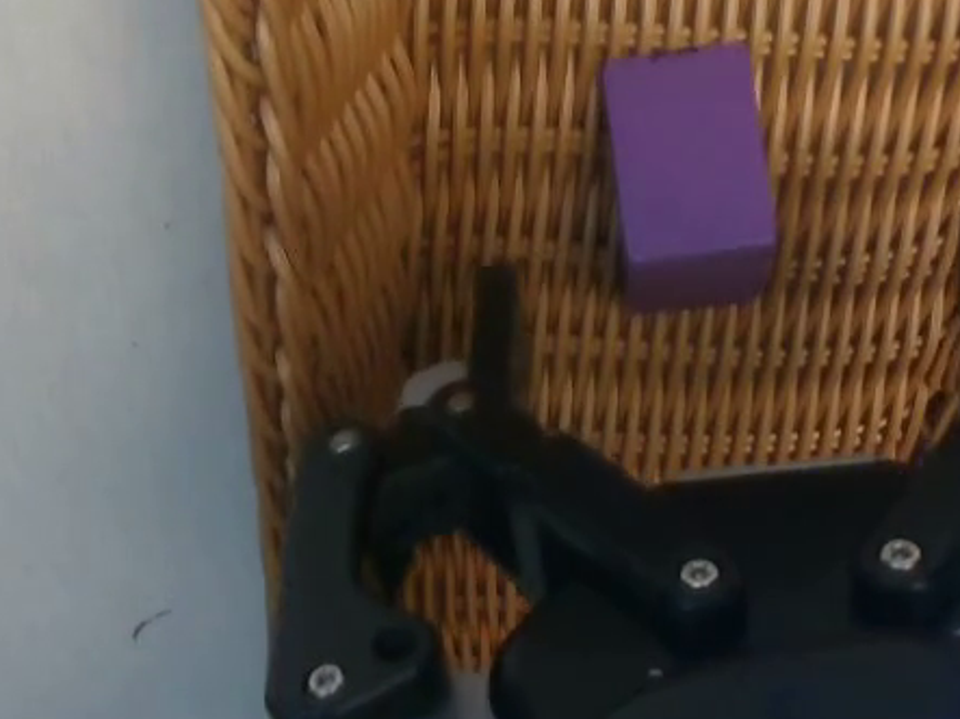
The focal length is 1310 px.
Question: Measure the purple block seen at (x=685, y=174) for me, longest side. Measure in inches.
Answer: 2.1

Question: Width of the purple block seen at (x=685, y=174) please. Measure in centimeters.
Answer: 3.0

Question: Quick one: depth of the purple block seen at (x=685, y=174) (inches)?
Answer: 10.2

